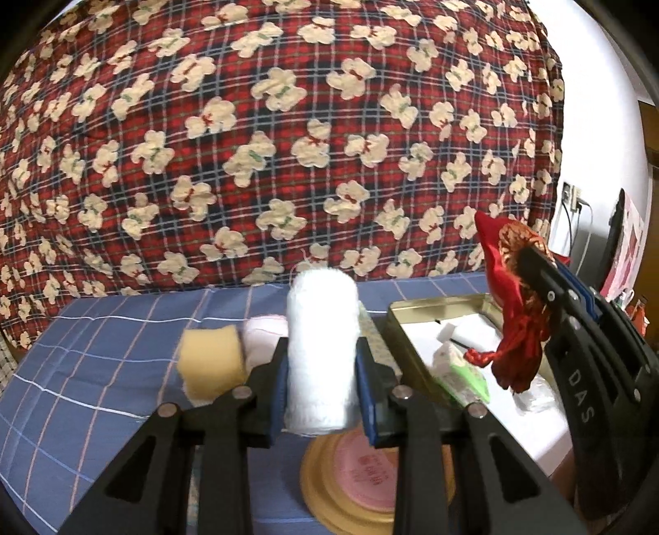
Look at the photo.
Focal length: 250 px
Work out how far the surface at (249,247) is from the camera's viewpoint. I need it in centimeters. about 39.9 cm
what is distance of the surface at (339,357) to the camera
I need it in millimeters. about 99 mm
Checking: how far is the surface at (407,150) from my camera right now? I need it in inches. about 14.5 in
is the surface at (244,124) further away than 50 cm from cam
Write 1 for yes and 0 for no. 0
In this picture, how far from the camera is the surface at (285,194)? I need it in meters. about 0.366 m
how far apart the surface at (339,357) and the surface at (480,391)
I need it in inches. about 7.2 in
